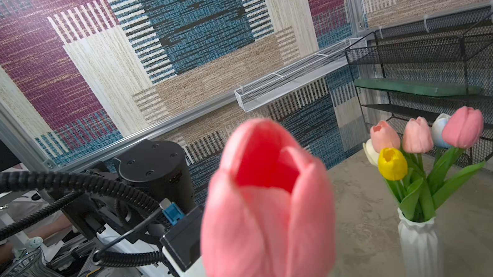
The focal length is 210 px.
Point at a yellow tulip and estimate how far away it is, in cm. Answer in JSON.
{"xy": [391, 160], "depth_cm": 26.0}
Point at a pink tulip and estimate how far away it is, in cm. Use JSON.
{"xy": [462, 130], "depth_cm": 25.1}
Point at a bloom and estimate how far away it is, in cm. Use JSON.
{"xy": [416, 135], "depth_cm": 27.7}
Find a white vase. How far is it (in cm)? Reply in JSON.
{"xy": [418, 234], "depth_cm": 33.1}
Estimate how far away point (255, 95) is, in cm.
64.1
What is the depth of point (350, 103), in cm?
84.5
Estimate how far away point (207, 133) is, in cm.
69.6
